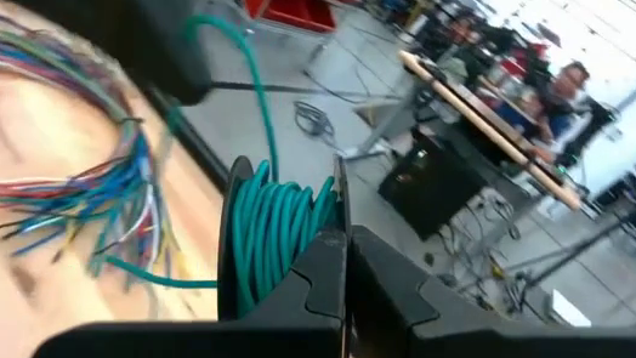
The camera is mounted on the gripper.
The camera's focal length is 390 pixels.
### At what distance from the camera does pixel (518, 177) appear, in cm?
227 centimetres

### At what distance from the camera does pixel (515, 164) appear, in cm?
208 centimetres

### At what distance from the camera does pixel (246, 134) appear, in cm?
217 centimetres

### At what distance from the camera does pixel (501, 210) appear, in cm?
253 centimetres

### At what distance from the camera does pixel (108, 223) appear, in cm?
35 centimetres

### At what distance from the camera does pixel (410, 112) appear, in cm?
265 centimetres

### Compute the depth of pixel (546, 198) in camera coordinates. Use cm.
226 centimetres

